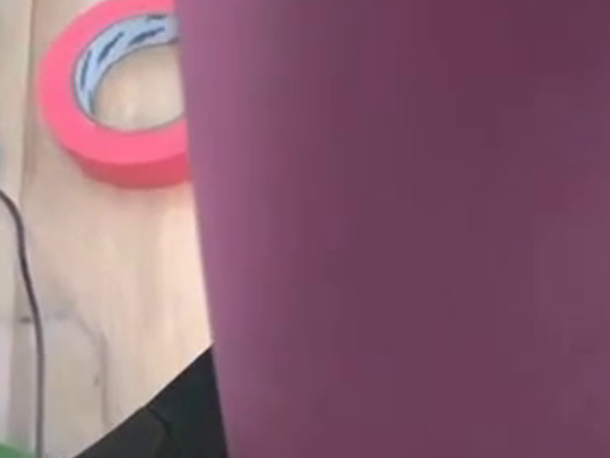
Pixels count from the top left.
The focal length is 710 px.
Depth of the point at (22,285) from the viewer?
a. 18.3 centimetres
b. 9.3 centimetres
c. 35.7 centimetres
d. 69.8 centimetres
c.
Say the depth of the point at (44,437).
a. 32.1 centimetres
b. 48.4 centimetres
a.
Estimate the distance between the camera and the point at (354,400).
a. 22.3 centimetres
b. 14.0 centimetres
c. 5.5 centimetres
d. 8.8 centimetres
c.
Out of the point at (90,51) and the point at (491,370), which is closer in?
a. the point at (491,370)
b. the point at (90,51)
a.
